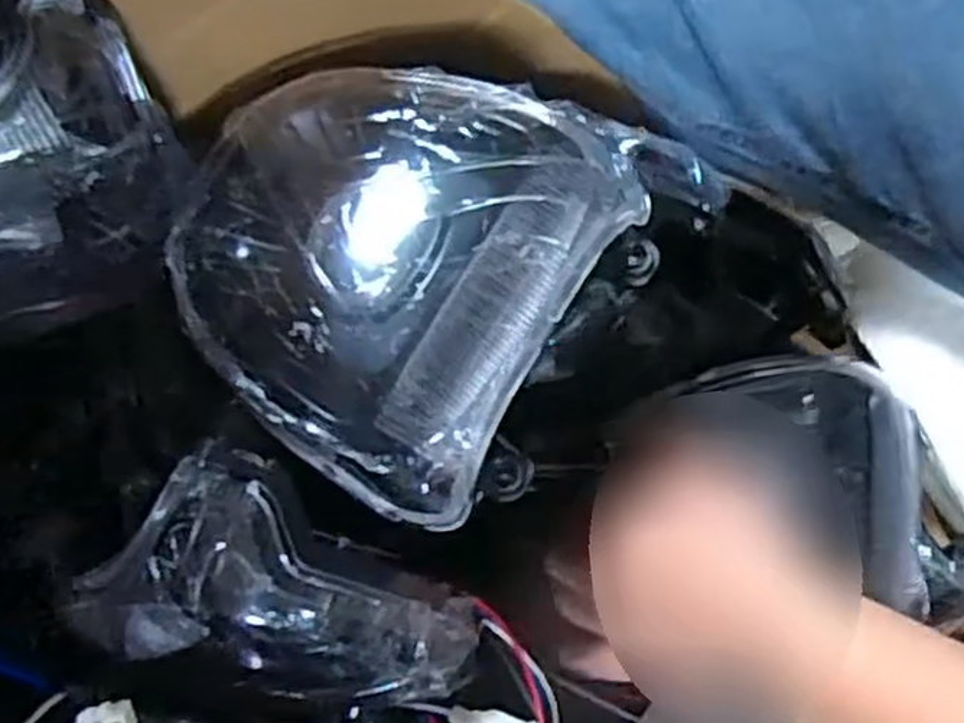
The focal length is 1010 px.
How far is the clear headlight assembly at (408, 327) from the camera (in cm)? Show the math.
Endpoints: (576, 106), (343, 490)
Actual size: about 14.3 cm
Size in the image = sqrt((576 - 343)^2 + (490 - 106)^2) = 449 px
Distance = focal length * actual size / size in the image = 1010 * 14.3 / 449 = 32.2 cm
